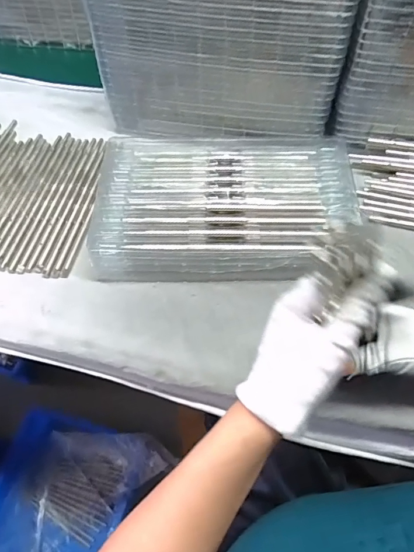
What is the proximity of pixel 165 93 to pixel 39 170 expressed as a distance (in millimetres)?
190

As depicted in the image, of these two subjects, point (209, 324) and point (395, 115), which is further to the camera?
point (395, 115)

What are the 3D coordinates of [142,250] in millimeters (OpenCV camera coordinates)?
(-67, -27, 433)

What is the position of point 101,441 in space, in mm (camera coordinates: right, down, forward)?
(-237, 371, 936)

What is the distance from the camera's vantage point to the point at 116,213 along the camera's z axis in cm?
44.7

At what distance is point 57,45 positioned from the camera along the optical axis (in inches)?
27.07

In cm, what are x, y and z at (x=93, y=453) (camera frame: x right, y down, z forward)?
(-25.9, 40.5, 95.1)

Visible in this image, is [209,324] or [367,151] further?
[367,151]

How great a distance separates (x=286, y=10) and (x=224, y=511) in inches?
17.48

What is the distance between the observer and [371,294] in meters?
0.255

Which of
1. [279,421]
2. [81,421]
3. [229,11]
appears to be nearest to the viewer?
[279,421]

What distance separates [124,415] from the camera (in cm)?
116.2

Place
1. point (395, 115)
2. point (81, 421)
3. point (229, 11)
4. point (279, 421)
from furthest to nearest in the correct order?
point (81, 421)
point (395, 115)
point (229, 11)
point (279, 421)

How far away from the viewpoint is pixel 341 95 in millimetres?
471

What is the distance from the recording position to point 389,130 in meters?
0.492

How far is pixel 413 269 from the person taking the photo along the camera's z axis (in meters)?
0.436

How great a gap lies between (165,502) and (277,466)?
14.9 centimetres

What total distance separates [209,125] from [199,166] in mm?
81

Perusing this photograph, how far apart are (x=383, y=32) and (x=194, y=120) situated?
23.2cm

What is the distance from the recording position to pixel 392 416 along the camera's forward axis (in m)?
0.365

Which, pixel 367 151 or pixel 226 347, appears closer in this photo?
pixel 226 347

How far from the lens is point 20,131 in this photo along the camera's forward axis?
1.900 ft

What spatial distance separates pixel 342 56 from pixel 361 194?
5.96 inches
